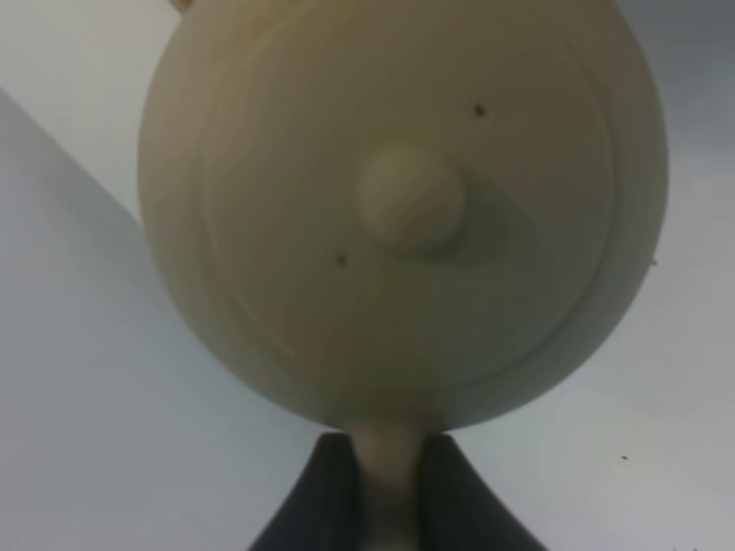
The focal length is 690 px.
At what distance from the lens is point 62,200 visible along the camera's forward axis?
1.078 ft

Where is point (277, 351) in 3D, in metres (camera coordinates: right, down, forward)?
(-0.015, 0.011, 0.108)

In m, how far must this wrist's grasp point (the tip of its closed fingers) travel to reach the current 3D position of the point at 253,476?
0.28

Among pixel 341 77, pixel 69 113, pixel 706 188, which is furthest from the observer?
pixel 69 113

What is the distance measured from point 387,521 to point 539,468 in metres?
0.25

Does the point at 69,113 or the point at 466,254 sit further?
the point at 69,113

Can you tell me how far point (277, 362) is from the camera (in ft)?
0.36

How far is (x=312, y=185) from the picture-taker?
9.8 centimetres

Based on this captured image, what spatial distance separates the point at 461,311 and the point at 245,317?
0.108 feet

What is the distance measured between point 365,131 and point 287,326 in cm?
3.2

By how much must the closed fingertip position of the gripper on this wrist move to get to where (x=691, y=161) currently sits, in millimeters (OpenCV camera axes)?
(78, -61, 56)

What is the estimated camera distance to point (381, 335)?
10.5 centimetres

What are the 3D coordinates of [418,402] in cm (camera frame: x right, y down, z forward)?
(0.7, 1.9, 11.1)

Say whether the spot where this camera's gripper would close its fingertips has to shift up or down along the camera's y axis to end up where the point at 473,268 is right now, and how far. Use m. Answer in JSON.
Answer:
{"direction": "up", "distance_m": 0.032}

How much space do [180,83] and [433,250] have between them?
1.68 inches

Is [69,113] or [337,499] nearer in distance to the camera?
[337,499]

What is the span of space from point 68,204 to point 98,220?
0.01 metres

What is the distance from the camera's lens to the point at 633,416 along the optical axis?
0.28 m

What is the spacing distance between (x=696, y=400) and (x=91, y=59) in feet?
0.85

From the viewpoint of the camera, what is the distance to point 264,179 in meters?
0.10

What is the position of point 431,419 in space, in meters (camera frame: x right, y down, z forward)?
(0.009, 0.023, 0.113)

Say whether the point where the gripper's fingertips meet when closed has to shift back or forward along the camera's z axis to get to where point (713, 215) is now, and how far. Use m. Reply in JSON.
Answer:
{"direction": "forward", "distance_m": 0.066}

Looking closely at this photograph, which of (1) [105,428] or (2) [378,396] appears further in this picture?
(1) [105,428]

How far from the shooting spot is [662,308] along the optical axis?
22.7cm

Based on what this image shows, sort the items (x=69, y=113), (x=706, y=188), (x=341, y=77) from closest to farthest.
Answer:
(x=341, y=77) → (x=706, y=188) → (x=69, y=113)

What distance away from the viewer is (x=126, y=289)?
347mm

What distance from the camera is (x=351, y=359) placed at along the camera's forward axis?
107 millimetres
